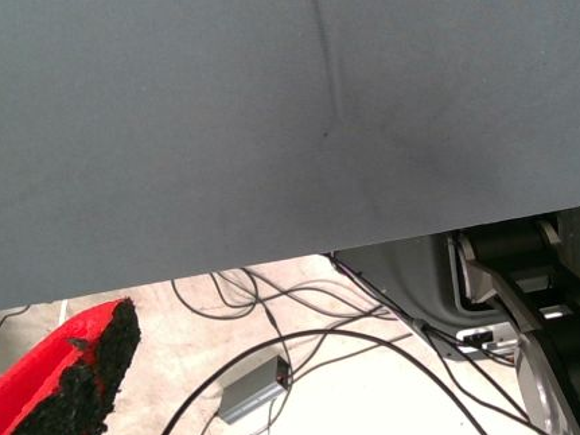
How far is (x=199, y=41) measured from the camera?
0.788 feet

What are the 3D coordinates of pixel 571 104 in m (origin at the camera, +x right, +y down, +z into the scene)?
(0.138, -0.056, 0.243)

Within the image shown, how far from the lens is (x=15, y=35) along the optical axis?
9.63 inches

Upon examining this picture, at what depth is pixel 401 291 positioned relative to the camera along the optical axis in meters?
0.961

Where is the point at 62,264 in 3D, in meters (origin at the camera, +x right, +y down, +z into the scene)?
(-0.123, 0.025, 0.302)

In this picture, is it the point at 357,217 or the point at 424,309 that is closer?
the point at 357,217

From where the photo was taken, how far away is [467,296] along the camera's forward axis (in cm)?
95.1

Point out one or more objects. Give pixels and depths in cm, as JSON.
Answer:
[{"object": "floor", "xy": [315, 408], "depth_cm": 150.6}]

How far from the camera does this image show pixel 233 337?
1.438 meters

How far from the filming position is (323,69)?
0.243 meters

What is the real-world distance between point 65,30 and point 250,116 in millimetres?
89

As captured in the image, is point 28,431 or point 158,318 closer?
point 28,431

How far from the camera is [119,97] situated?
25.5 centimetres

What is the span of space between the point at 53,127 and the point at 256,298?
1.140 metres

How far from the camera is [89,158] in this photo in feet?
0.889

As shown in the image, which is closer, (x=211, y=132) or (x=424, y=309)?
(x=211, y=132)

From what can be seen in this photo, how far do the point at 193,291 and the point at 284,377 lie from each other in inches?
13.37

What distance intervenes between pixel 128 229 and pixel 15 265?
0.225 ft
